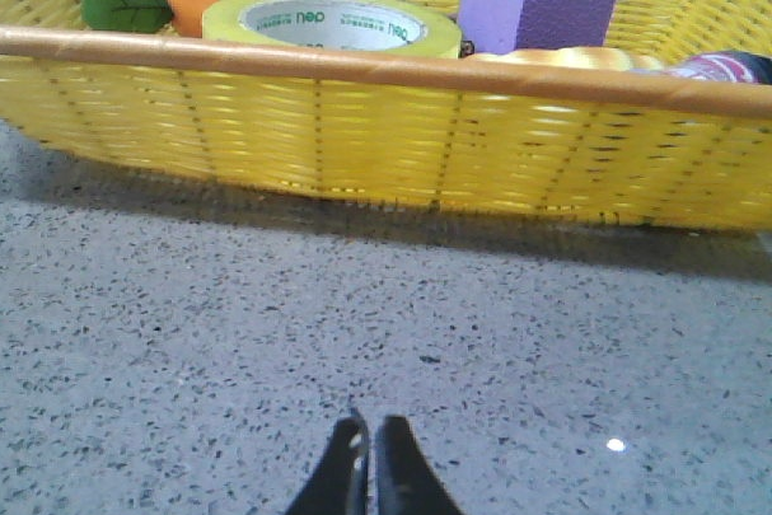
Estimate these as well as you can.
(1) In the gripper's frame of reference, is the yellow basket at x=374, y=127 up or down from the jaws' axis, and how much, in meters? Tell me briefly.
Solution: Shift 0.049 meters up.
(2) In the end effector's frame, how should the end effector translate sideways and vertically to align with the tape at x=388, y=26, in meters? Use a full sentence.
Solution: It's 0.011 meters right and 0.085 meters up in the gripper's frame.
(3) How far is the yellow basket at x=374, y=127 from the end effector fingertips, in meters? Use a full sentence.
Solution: Measured from the fingertips, the yellow basket at x=374, y=127 is 0.128 meters away.
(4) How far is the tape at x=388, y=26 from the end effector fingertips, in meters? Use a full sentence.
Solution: Measured from the fingertips, the tape at x=388, y=26 is 0.241 meters away.
